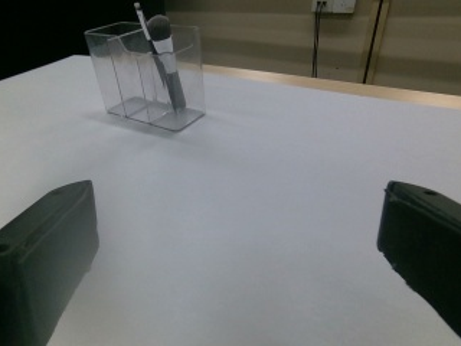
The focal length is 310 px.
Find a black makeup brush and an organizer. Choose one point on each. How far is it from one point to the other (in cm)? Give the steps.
Black makeup brush: pixel (157, 25), depth: about 27.7 cm
Organizer: pixel (143, 98), depth: about 35.1 cm
Gap in the image plane: about 5.6 cm
Depth gap = 35.1 - 27.7 = 7.4 cm
Straight-line distance = sqrt(gap in the image plane^2 + depth gap^2) = sqrt(5.6^2 + 7.4^2) = 9.3 cm
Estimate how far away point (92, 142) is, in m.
0.35
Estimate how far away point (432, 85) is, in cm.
124.6
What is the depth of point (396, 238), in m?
0.08
